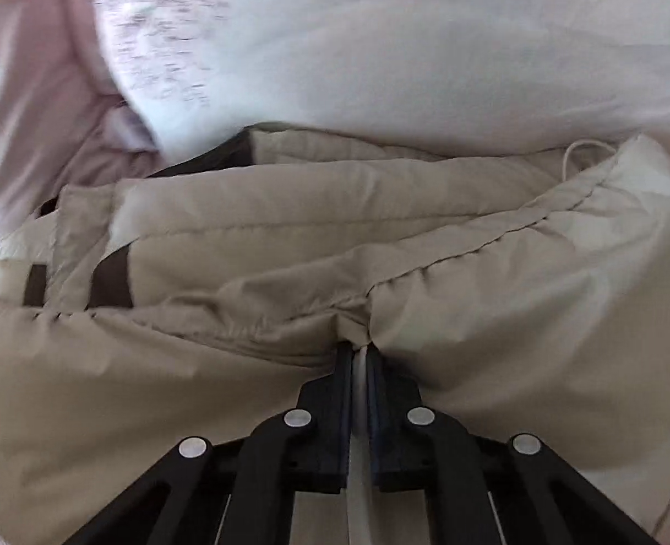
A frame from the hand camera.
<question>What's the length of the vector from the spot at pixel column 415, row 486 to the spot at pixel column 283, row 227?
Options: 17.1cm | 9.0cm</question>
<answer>9.0cm</answer>
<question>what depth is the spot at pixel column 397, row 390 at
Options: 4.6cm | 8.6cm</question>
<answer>8.6cm</answer>
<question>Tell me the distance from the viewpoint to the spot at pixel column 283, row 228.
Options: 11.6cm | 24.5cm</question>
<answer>11.6cm</answer>
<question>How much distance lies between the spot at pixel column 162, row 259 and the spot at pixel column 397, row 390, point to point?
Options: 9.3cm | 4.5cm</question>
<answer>9.3cm</answer>
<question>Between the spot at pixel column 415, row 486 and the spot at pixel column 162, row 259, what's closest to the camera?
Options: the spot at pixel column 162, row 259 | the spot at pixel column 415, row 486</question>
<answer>the spot at pixel column 415, row 486</answer>
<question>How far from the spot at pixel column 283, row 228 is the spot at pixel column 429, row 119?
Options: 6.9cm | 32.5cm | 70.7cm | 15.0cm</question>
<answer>6.9cm</answer>
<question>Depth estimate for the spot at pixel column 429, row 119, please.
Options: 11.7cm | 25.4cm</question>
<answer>11.7cm</answer>
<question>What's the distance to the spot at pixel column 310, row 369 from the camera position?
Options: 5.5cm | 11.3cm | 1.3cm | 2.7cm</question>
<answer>11.3cm</answer>
